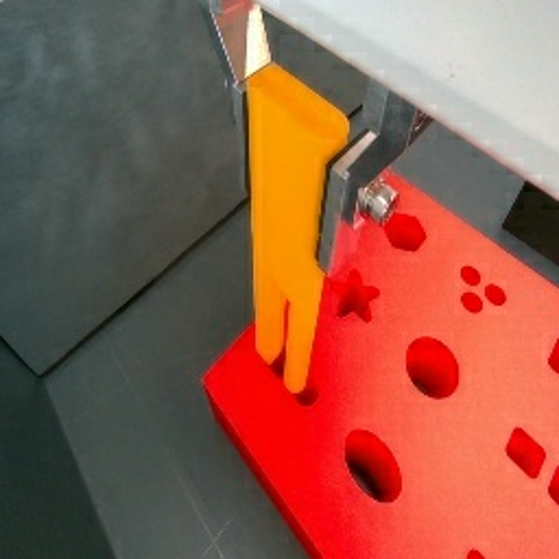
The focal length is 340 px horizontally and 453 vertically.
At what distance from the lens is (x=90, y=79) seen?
0.302 m

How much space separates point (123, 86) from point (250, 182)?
9.30 inches

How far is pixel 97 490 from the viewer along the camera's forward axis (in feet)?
0.829

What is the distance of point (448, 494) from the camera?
0.197m

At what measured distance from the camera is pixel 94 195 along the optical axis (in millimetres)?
307

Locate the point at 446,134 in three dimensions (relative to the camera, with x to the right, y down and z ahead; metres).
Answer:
(0.222, -0.142, 0.435)

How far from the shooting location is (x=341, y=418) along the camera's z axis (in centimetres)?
22.0

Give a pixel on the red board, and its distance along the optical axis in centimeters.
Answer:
(448, 470), 20.3 centimeters

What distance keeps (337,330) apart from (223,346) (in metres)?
0.108

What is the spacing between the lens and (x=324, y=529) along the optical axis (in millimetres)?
191

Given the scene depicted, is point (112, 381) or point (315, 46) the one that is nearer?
point (112, 381)

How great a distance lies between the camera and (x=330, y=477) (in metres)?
0.204

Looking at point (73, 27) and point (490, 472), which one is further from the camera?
point (73, 27)

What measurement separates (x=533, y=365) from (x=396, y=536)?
0.134 meters

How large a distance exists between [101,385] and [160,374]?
1.99 inches

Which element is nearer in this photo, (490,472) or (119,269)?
(490,472)

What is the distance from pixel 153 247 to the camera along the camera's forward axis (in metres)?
0.336

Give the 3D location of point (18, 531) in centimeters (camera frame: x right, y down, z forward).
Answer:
(-13.2, 9.7, 17.6)
